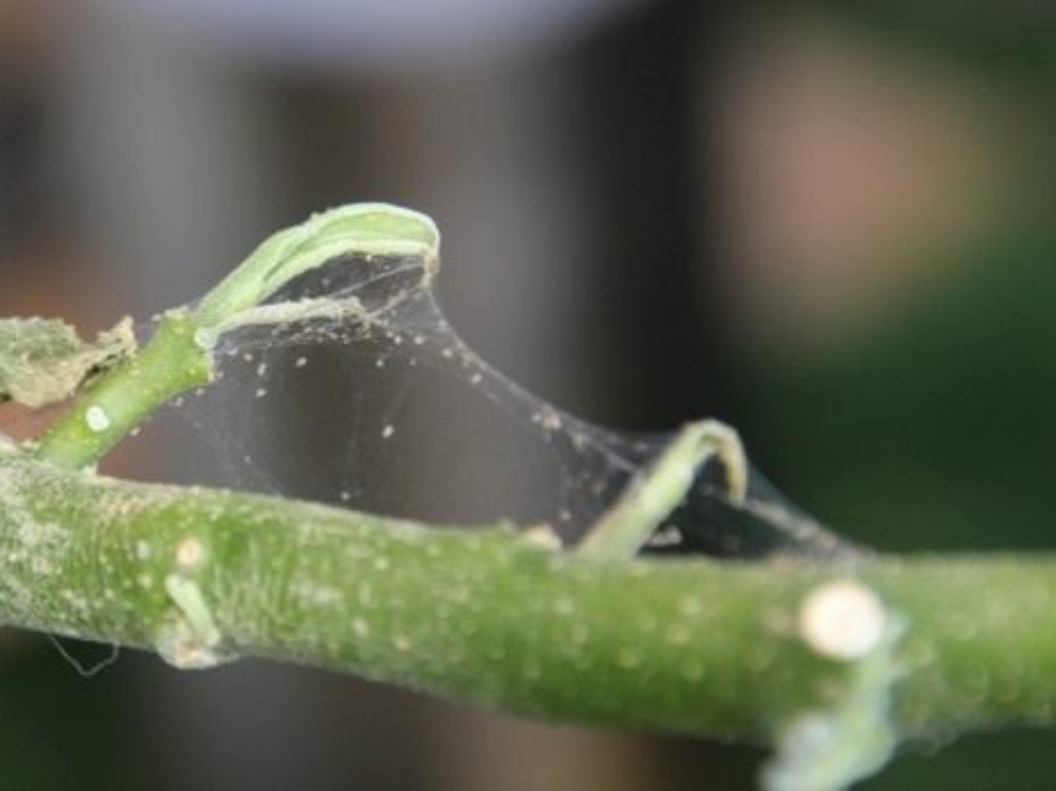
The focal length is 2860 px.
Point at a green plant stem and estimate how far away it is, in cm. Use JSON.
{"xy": [128, 395], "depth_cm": 15.3}
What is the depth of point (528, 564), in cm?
13.4
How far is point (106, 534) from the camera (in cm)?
14.3
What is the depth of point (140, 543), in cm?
14.2
